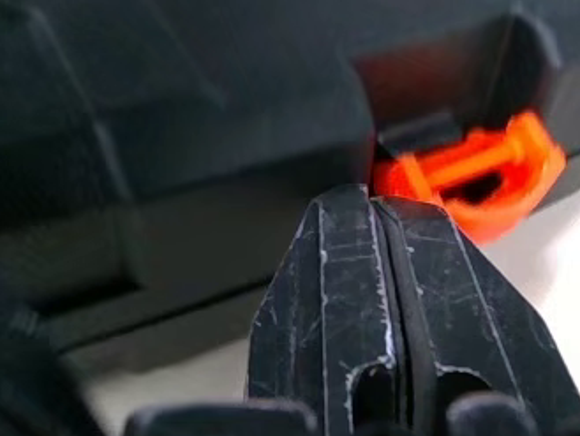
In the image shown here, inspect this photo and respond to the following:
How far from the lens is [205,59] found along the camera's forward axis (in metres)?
0.10

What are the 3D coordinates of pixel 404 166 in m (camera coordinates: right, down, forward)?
(0.019, -0.009, 0.117)

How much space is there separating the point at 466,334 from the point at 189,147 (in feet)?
0.14

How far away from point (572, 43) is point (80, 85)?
3.19 inches

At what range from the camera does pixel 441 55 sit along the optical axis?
0.11m

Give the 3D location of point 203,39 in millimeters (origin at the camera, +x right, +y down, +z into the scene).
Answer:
(-12, -26, 101)

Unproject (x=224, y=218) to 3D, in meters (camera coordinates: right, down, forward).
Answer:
(-0.009, 0.000, 0.097)

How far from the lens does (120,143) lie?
0.295 ft

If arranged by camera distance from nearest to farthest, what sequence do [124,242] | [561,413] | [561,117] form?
[561,413], [124,242], [561,117]

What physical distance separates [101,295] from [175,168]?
25 mm

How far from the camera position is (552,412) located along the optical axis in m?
0.06

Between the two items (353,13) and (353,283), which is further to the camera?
(353,13)

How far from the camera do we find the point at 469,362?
65mm

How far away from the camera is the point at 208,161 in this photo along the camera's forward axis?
3.59 inches

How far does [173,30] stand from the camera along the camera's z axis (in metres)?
0.10

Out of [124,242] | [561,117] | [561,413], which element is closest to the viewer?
[561,413]

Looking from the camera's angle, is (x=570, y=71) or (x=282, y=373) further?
(x=570, y=71)

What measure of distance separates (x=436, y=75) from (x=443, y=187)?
1.9 cm

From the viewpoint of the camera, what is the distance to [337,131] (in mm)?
95

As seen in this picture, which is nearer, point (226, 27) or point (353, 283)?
point (353, 283)

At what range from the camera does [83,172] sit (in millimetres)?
89

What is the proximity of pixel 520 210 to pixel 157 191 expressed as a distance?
63 millimetres

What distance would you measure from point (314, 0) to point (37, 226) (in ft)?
0.18
